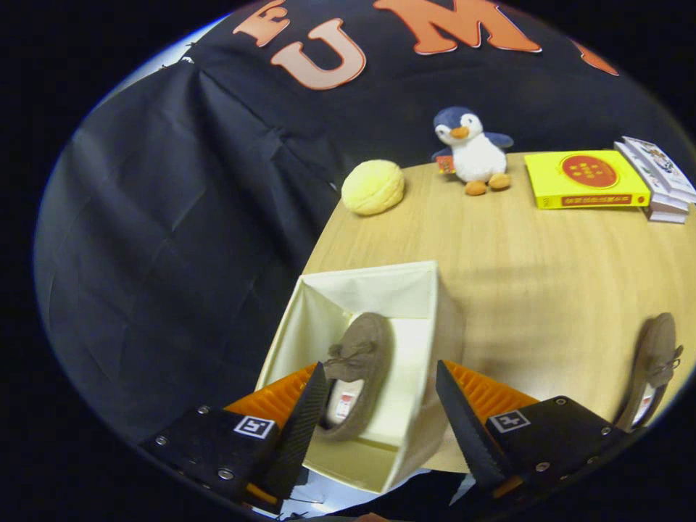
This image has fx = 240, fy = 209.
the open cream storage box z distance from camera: 11.3 in
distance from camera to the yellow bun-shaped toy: 21.0 in
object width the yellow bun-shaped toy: 6.1 in
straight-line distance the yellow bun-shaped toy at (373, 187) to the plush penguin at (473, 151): 10.0 in
